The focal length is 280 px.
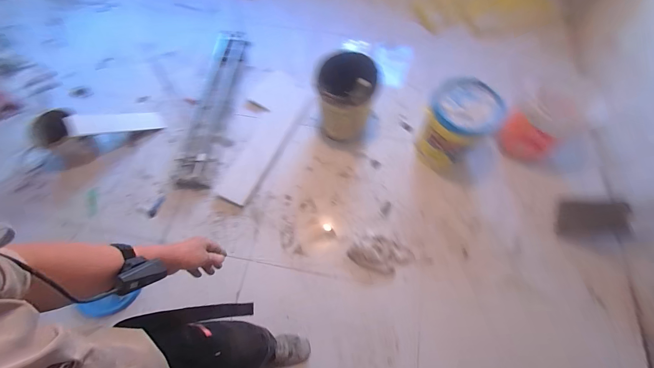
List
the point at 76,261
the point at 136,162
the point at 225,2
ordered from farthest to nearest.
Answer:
1. the point at 225,2
2. the point at 136,162
3. the point at 76,261

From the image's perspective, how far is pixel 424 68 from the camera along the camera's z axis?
2.14 m

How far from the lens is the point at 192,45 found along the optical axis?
5.371ft

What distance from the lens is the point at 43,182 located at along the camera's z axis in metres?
1.30

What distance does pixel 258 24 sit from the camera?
168.1 centimetres

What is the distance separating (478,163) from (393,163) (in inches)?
14.81

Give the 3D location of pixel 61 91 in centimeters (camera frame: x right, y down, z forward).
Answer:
(-141.9, -49.5, 148.9)

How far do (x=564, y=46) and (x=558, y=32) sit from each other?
0.10 metres

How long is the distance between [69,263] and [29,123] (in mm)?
1461

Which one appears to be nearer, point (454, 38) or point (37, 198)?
point (37, 198)

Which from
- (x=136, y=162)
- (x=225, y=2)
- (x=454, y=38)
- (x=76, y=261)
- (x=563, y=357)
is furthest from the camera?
(x=454, y=38)

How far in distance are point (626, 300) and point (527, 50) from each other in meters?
1.56

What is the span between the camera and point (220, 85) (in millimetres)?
1508

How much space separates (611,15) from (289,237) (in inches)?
85.07

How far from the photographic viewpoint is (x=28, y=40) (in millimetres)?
1532

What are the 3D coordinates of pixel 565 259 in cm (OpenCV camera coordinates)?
(94.6, 29.8, 110.8)

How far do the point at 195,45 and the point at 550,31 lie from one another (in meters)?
2.18

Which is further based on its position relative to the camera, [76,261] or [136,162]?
[136,162]

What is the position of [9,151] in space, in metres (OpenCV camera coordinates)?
(-1.456, -0.149, 1.280)

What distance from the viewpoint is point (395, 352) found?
1.05 m

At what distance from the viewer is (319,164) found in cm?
141.0

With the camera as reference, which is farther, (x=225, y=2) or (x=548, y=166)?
(x=225, y=2)

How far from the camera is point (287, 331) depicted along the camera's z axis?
112.3 centimetres
